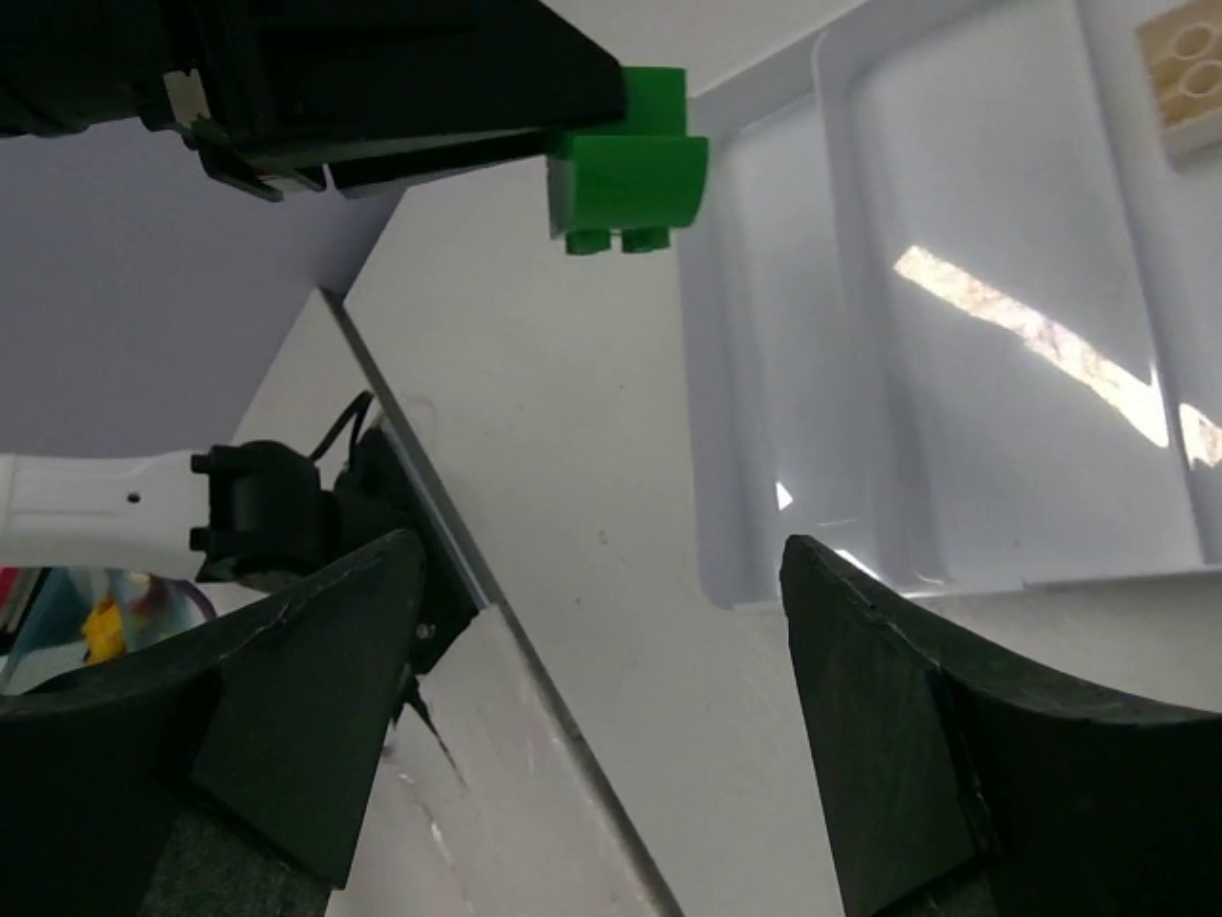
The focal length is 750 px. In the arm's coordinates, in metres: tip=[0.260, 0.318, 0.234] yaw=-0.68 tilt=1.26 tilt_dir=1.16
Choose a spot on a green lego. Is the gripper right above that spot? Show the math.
Green lego: pixel (631, 176)
Spot straight below the gripper: (954, 610)
Offset right in the image ≈ 0.004 m
Offset up in the image ≈ 0.088 m
Image right, in the arm's axes = (cos(yaw), sin(yaw)) = (cos(-0.68), sin(-0.68)) = (0.778, -0.629)
Image up, in the arm's axes = (-sin(yaw), cos(yaw)) = (0.629, 0.778)
Move = offset right × image right + offset up × image up = 0.004 × (0.778, -0.629) + 0.088 × (0.629, 0.778) = (0.058, 0.066) m
Target = tip + move = (0.260, 0.318) + (0.058, 0.066) = (0.318, 0.384) m
Length of the move = √(0.058² + 0.066²) = 0.088 m
Lined up (within 0.02 m)? 0.088 ≥ 0.02, so no
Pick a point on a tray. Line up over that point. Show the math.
Tray: pixel (951, 258)
Spot straight below the gripper: (954, 610)
Offset right in the image ≈ 0.020 m
Offset up in the image ≈ 0.151 m
Image right, in the arm's axes = (cos(yaw), sin(yaw)) = (cos(-0.68), sin(-0.68)) = (0.778, -0.629)
Image up, in the arm's axes = (-sin(yaw), cos(yaw)) = (0.629, 0.778)
Move = offset right × image right + offset up × image up = 0.020 × (0.778, -0.629) + 0.151 × (0.629, 0.778) = (0.111, 0.105) m
Target = tip + move = (0.260, 0.318) + (0.111, 0.105) = (0.371, 0.423) m
Length of the move = √(0.111² + 0.105²) = 0.153 m
Already lined up (within 0.02 m)? 0.153 ≥ 0.02, so no
